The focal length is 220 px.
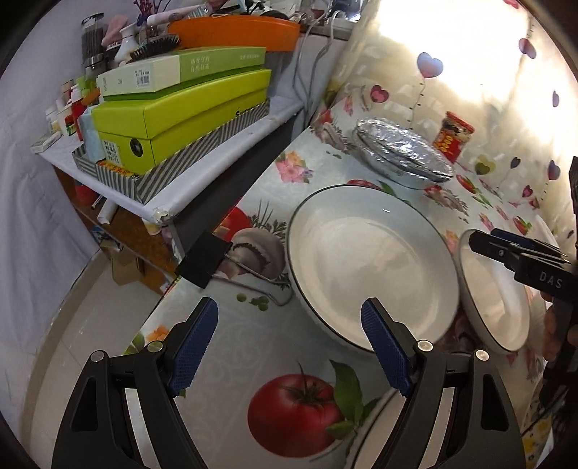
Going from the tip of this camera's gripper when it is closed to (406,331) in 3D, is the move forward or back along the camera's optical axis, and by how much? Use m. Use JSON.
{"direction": "back", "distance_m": 0.052}

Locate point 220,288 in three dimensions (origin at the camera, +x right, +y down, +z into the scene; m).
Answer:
(-0.054, 0.037, 0.170)

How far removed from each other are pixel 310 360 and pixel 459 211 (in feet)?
1.166

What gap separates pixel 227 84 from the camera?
24.1 cm

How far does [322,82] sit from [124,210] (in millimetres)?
663

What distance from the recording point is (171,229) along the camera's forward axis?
0.276 m

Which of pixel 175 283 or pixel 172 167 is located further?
pixel 172 167

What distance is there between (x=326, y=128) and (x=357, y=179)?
118mm

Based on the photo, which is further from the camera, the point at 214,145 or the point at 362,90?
the point at 362,90

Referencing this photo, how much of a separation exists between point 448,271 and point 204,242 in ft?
0.791

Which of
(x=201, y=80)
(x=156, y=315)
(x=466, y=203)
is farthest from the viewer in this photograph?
(x=466, y=203)

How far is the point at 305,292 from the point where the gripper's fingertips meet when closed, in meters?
0.028

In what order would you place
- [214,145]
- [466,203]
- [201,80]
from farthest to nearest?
1. [466,203]
2. [214,145]
3. [201,80]

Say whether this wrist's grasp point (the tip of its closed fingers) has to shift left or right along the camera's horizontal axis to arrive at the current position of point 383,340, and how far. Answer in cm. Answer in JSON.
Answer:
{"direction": "right", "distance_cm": 4.2}

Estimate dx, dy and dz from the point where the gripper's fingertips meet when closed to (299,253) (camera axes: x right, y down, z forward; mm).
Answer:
(10, -26, 46)

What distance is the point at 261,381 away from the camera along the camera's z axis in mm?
132

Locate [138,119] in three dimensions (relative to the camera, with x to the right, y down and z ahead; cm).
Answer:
(-15.1, -12.4, 16.2)

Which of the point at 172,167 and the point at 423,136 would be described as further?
the point at 423,136

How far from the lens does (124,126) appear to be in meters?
0.174

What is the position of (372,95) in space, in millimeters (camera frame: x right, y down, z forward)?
(210, -360, 429)

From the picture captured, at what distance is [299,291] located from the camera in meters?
0.146

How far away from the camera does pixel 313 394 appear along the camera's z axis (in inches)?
5.12

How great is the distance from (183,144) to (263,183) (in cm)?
11.2

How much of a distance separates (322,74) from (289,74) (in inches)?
3.58

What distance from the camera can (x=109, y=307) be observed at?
2.244 feet

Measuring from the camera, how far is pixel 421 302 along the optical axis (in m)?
0.185

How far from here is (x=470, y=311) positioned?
6.11 inches
